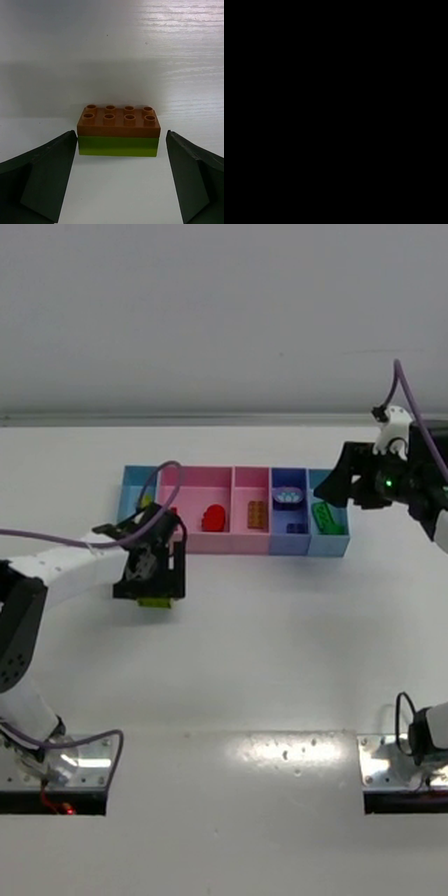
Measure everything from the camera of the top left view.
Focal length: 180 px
From where the camera is, is the bench @ (211, 56) the more distant one compared to point (85, 190)? Answer yes or no.
no
Give me the range from the camera to the yellow-green brick @ (118, 146). Reply in plain English.
The camera sees the yellow-green brick @ (118, 146) at a depth of 15 centimeters.
is point (26, 40) closer than 20 centimeters to the camera
Answer yes or no.
yes
How far does point (38, 207) lie from the point of view of this shot? Reply in plain English.
The z-distance from the camera to point (38, 207) is 9 centimeters.
Estimate the distance from the camera to point (148, 80). Reply in plain English.
In camera coordinates, point (148, 80) has a depth of 15 centimeters.
Point (40, 81) closer than point (110, 23)? Answer yes or no.
no
How far from the camera would you say point (78, 45) is? Reply in plain English.
Relative to the camera, point (78, 45) sits at a depth of 14 centimeters.
How much is the distance from point (110, 23) to the bench @ (211, 56)? Reply in plain English.
The actual distance between point (110, 23) and the bench @ (211, 56) is close to 8 centimeters.
